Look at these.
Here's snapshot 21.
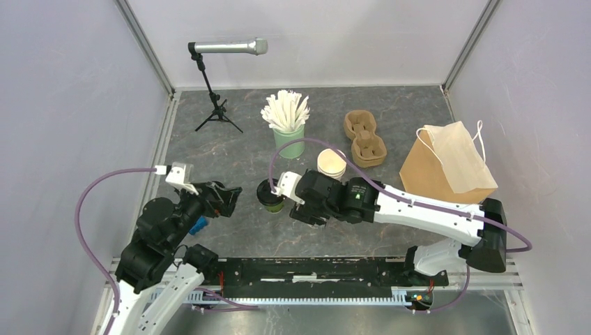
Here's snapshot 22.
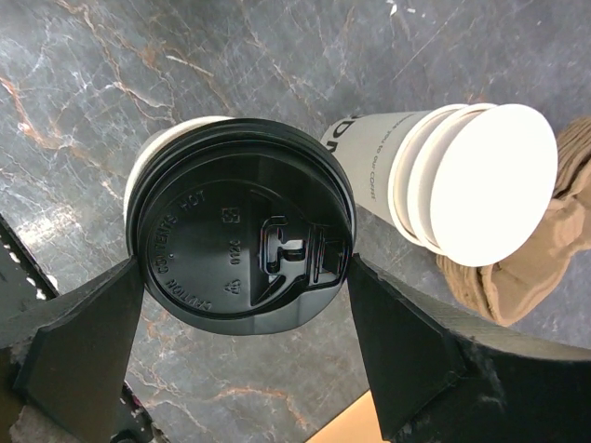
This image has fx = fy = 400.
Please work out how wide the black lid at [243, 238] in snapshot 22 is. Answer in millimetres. 82 mm
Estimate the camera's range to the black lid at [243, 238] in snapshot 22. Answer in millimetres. 147 mm
